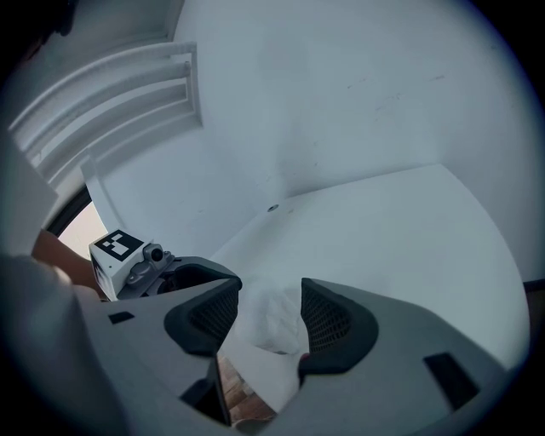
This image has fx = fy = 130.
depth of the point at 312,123 16.5 inches
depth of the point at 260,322 6.9 inches
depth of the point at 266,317 7.1 inches
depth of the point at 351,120 13.1 inches
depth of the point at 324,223 12.6 inches
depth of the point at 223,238 38.6 inches
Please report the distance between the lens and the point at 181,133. 31.5 inches
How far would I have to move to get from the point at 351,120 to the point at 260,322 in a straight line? 23.2 inches
